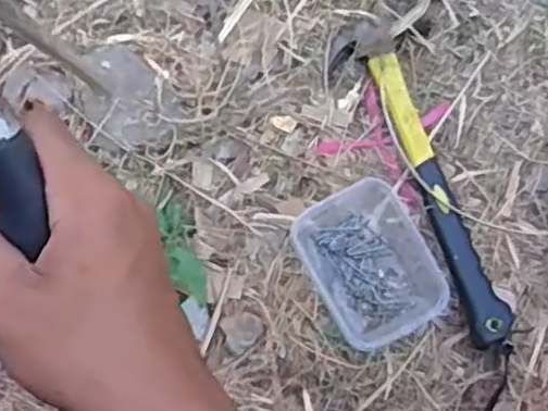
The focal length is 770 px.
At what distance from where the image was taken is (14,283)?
0.275 m

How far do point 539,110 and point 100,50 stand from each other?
0.350 meters

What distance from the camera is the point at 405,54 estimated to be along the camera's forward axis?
609mm

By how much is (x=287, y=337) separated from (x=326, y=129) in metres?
0.159

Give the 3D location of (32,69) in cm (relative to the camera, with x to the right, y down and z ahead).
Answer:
(-18.8, -10.6, 60.5)

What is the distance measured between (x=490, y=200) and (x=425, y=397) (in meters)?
0.155

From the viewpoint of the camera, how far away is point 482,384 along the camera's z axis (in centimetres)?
55.6

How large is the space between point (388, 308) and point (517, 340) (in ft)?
0.324

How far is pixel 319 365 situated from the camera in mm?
552

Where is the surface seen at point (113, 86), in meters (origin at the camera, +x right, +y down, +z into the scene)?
(-0.124, -0.092, 0.598)

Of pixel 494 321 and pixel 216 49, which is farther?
pixel 216 49

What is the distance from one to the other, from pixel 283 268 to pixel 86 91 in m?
0.205

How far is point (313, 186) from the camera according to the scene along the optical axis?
22.93 inches

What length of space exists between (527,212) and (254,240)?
210mm

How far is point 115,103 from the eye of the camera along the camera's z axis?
0.593 m

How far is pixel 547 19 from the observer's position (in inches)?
24.31

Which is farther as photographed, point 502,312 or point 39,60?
point 39,60

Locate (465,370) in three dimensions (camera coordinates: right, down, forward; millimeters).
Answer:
(140, 120, 557)

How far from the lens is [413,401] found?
55.1cm

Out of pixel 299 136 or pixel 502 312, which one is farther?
pixel 299 136

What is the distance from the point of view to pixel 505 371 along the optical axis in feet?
1.802
